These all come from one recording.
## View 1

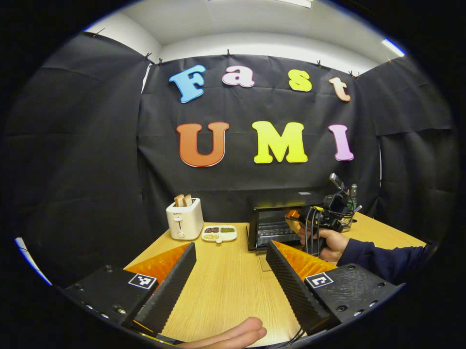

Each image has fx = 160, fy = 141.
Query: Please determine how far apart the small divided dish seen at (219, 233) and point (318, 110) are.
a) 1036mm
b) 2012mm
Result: a
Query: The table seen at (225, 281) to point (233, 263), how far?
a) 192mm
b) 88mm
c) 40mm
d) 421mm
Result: b
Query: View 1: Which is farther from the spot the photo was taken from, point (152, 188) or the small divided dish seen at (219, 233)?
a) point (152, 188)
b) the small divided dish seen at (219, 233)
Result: a
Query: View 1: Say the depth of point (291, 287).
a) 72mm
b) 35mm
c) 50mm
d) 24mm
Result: a
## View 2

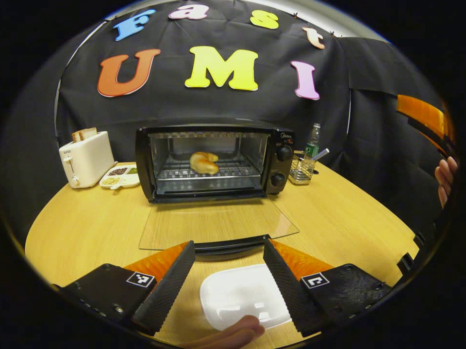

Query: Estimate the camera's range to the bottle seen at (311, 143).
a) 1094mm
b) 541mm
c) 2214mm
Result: b
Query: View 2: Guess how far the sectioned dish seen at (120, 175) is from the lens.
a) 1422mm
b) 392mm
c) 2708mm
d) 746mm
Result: b
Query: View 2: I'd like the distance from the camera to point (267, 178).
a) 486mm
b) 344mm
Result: b
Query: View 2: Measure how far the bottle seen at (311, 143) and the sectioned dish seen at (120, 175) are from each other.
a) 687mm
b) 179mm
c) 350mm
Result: a
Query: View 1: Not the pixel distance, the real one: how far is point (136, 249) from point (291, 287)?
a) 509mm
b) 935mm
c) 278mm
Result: b
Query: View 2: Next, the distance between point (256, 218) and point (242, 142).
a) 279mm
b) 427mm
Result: a
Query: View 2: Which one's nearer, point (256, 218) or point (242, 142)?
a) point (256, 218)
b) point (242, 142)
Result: a
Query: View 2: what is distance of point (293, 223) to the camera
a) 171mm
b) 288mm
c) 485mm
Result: b
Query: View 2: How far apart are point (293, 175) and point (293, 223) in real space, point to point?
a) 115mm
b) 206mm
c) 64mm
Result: b
